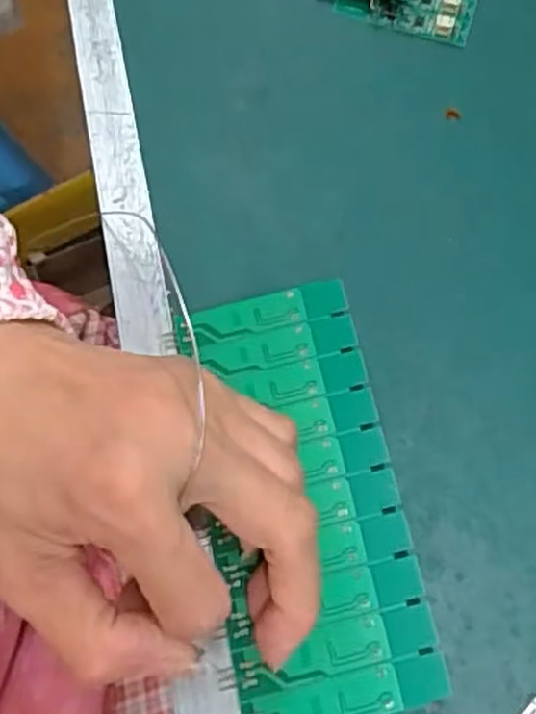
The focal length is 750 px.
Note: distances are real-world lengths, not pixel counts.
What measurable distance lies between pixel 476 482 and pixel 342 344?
2.64 inches

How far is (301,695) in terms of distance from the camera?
9.69 inches

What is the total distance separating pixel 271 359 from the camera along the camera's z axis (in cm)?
27.5

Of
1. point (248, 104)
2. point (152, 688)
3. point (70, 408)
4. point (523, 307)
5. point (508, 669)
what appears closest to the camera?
point (70, 408)

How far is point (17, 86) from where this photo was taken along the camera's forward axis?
117.1 cm

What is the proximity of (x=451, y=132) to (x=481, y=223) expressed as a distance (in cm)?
4.6

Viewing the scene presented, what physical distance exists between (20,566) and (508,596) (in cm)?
15.2

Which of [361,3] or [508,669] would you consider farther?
[361,3]

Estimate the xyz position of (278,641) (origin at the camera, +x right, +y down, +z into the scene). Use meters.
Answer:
(0.004, 0.081, 0.234)

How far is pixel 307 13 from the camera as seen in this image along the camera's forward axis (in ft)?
1.079

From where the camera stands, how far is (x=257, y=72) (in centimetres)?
32.2

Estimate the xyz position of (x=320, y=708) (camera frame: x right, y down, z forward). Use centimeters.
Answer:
(1.7, 10.4, 24.5)

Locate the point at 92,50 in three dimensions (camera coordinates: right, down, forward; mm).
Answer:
(-77, -136, 325)

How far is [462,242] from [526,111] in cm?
7.0

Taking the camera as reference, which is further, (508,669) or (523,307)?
(523,307)

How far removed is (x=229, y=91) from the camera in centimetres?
32.4

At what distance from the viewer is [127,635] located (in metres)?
0.217

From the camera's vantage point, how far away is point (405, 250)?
0.970 ft

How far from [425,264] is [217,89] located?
0.123 metres

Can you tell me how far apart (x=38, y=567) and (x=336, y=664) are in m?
0.095

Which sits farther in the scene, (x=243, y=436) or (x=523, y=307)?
(x=523, y=307)

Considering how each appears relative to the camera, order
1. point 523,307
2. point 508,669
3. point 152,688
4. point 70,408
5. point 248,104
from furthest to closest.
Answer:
1. point 152,688
2. point 248,104
3. point 523,307
4. point 508,669
5. point 70,408

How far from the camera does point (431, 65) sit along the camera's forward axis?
0.319 meters
